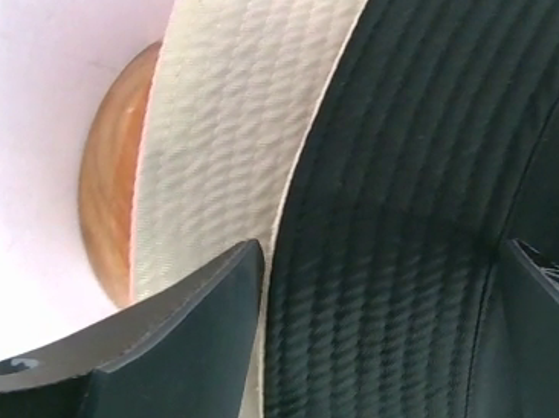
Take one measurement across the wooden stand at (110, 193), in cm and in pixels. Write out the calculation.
Actual span ≈ 9.1 cm
Opposite edges: (100, 282), (125, 65)
Span in the image = √((125 - 100)² + (282 - 65)²) = 218 px
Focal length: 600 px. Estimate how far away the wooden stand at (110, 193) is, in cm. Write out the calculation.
Distance = focal length × actual span / span in the image = 600 × 9.1 / 218 = 25.0 cm
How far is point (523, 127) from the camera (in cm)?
14.4
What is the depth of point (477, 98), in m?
0.143
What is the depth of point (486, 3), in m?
0.143
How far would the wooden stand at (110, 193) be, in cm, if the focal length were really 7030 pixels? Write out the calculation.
Distance = focal length × actual span / span in the image = 7030 × 9.1 / 218 = 293.5 cm
